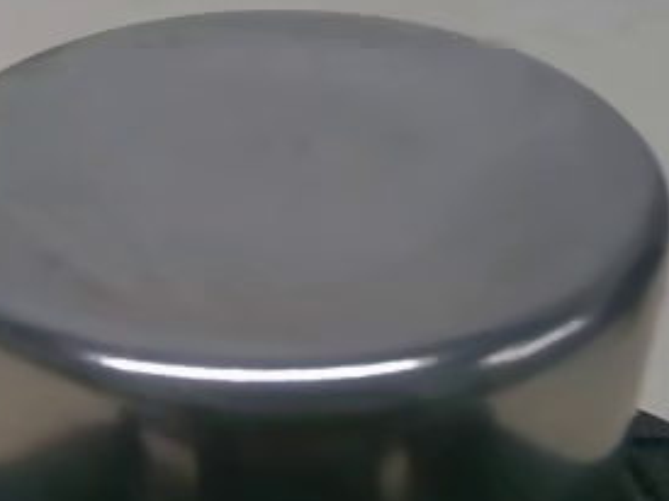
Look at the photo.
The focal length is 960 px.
I want to know how far the point at [370, 212] is from the camera. Use centimetres.
The depth at the point at [370, 212] is 6.8 cm.

Estimate how far from the lens the point at [346, 166] is. Use centimetres.
The depth at the point at [346, 166] is 7.3 cm.

Taking 15 cm as the threshold, is the point at [628, 375] beyond it from the camera?
no

Is the point at [300, 147] less than 16 cm out from the lens?
yes

